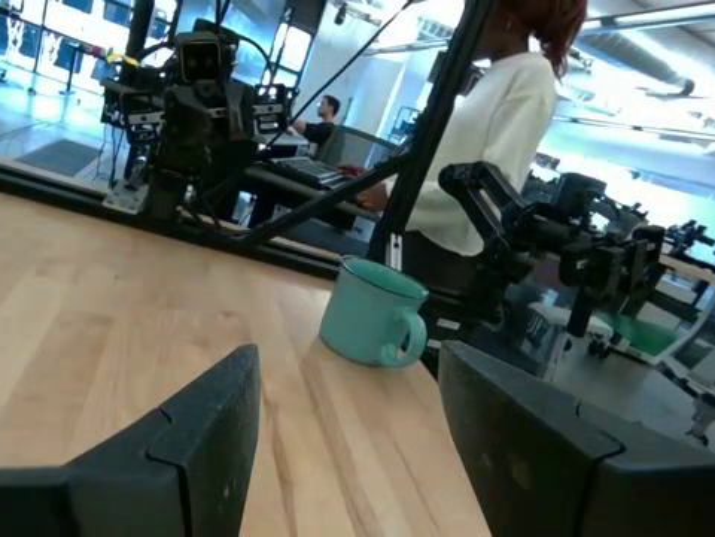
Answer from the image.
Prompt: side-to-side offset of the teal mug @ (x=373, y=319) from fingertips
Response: 6.6cm to the right

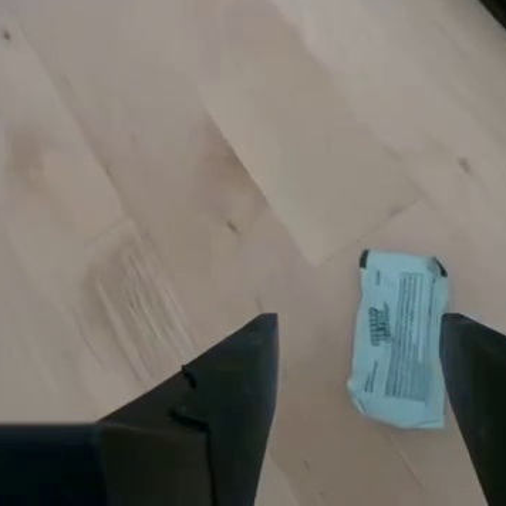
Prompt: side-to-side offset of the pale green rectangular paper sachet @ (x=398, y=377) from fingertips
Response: 1.8cm to the right

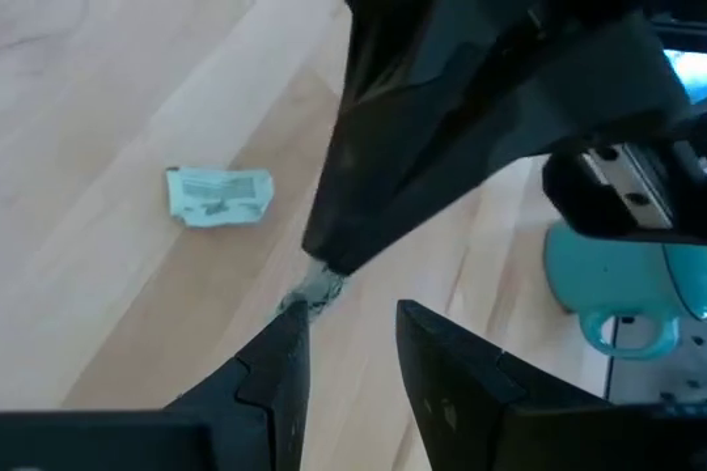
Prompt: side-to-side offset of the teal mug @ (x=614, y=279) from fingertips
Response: 24.0cm to the right

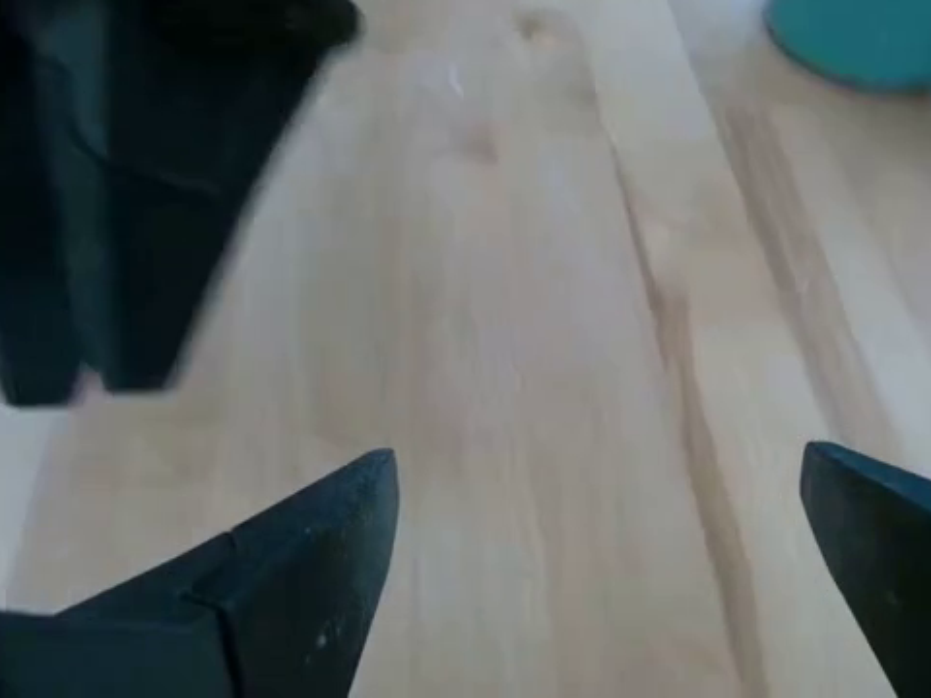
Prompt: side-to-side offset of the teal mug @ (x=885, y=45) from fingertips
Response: 13.5cm to the right

